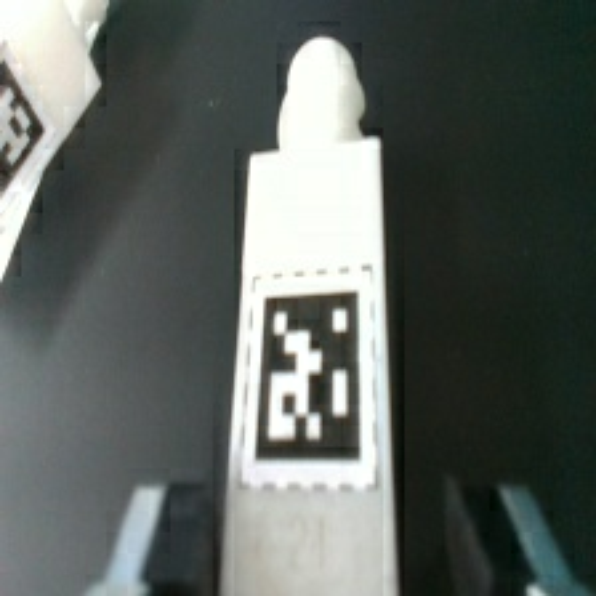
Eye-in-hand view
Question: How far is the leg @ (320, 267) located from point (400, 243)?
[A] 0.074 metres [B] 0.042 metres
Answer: [B]

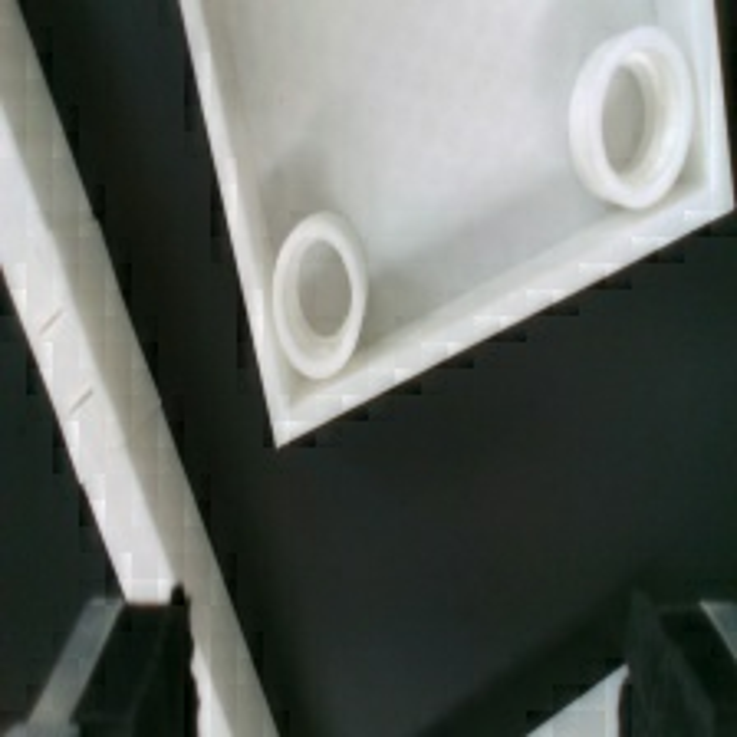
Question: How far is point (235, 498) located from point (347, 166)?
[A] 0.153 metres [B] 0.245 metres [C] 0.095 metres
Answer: [C]

